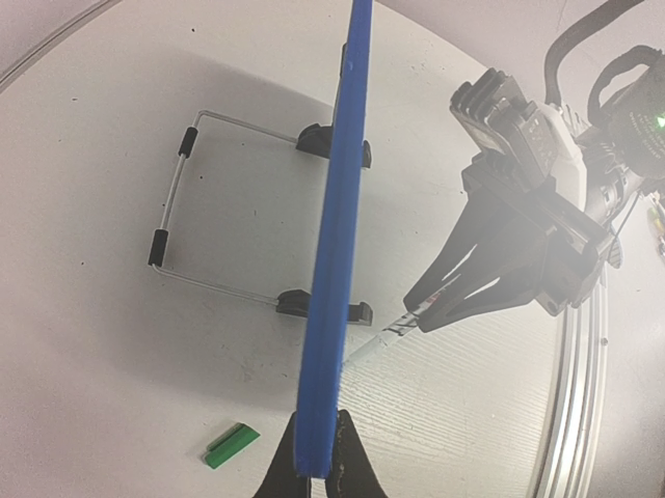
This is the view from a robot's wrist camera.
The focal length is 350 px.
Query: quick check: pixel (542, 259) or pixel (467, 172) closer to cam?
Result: pixel (542, 259)
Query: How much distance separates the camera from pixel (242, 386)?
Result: about 23.5 centimeters
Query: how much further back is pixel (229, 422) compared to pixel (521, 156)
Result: about 9.9 centimeters
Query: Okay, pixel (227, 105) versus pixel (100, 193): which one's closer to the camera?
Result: pixel (100, 193)
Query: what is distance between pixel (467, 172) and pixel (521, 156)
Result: about 7.7 centimeters
